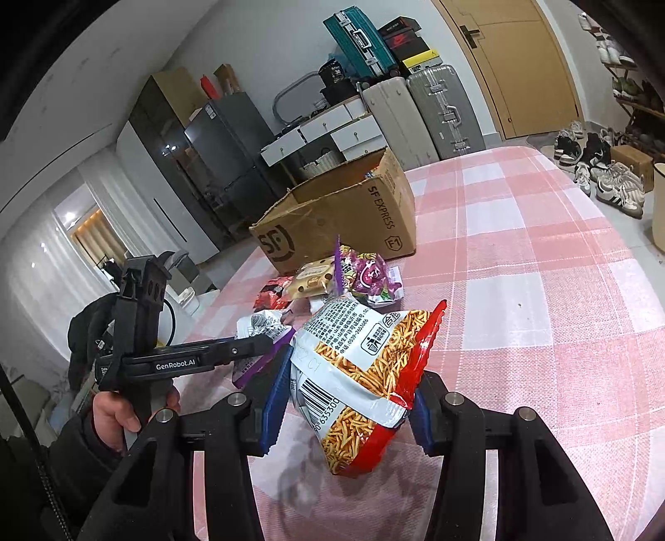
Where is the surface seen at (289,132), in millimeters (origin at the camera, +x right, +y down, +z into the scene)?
(-483, -1388, 1957)

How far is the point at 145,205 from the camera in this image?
2917mm

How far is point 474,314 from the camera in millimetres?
210

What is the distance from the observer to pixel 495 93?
150.4cm

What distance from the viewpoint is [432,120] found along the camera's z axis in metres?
1.529

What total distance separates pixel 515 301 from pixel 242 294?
491 millimetres

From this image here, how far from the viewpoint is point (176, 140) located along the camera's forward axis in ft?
7.623

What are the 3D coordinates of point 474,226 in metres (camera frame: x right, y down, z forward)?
(0.173, -0.081, 0.301)

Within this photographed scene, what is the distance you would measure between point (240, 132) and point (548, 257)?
281.7 cm

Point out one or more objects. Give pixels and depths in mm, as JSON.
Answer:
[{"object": "table", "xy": [540, 291], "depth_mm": 183}, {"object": "purple snack bag", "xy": [370, 275], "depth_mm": 242}, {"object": "red-and-white noodle snack bag", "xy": [362, 383], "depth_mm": 88}]

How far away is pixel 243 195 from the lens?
2.613m

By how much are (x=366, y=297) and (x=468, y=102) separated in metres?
1.942

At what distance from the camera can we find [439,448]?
6.2 centimetres

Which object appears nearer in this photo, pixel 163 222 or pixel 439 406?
pixel 439 406

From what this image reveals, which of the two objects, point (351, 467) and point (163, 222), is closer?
point (351, 467)

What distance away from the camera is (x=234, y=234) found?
10.551 ft

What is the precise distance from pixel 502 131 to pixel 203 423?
2.755 meters

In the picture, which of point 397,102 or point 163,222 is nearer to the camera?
point 397,102
